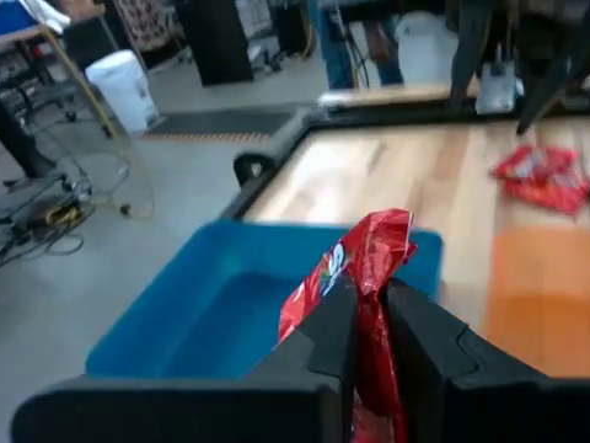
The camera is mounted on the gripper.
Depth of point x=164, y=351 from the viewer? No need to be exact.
39 cm
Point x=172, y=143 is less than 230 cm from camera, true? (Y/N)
N
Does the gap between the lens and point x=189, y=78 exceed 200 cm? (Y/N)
Y
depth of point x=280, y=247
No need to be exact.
41 cm
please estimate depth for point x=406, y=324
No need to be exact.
8 cm
